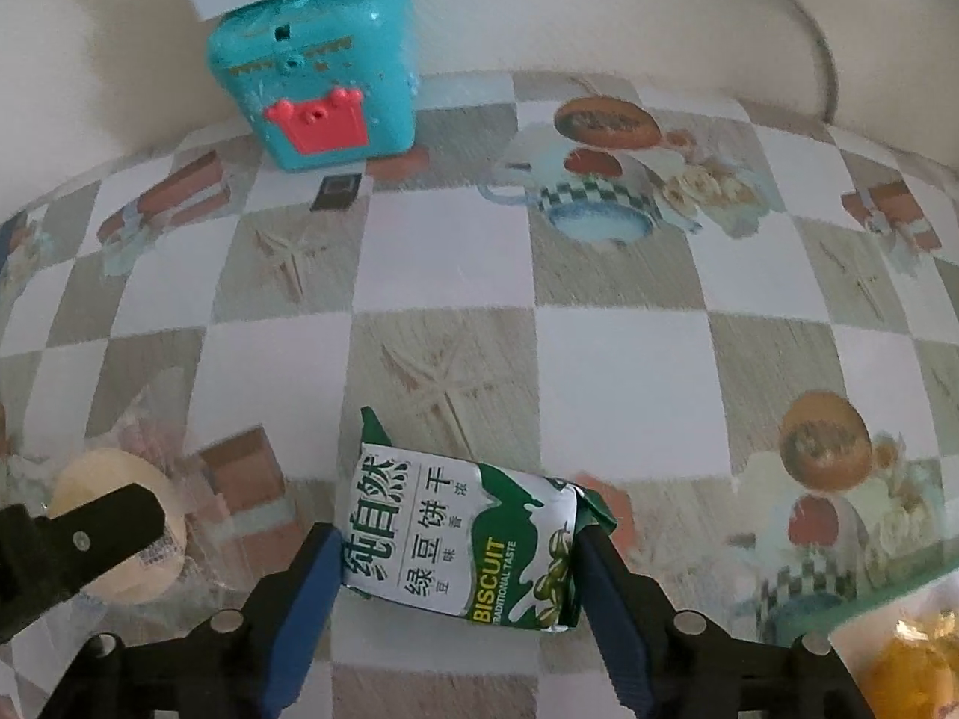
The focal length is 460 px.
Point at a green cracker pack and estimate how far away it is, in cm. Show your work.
Location: (463, 539)
Endpoints: (350, 494), (571, 576)
Size in the image = √((571 - 350)² + (576 - 494)²) = 236 px
Physical size ≈ 5.7 cm
Depth = focal length · physical size / size in the image = 460 · 5.7 / 236 = 11.1 cm
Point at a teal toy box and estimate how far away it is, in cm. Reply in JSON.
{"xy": [318, 67], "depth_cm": 12.8}
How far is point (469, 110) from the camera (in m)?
0.194
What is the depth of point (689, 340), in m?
0.149
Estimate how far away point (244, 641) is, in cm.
6.5
